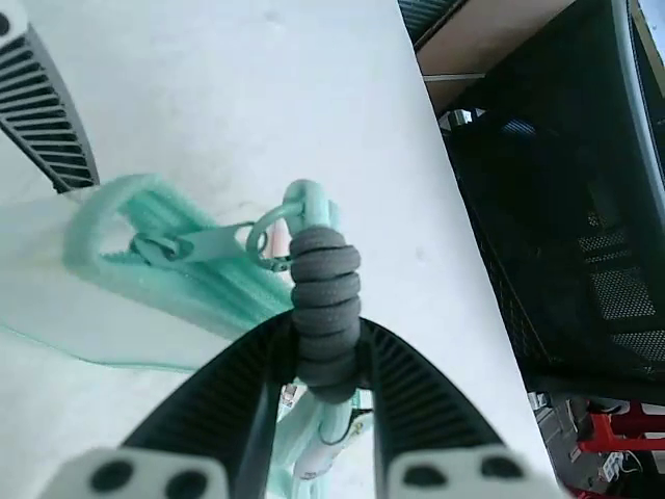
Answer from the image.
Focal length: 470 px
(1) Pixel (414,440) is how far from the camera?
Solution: around 8.6 cm
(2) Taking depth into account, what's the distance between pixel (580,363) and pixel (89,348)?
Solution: around 61.7 cm
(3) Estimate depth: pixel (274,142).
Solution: around 41.6 cm
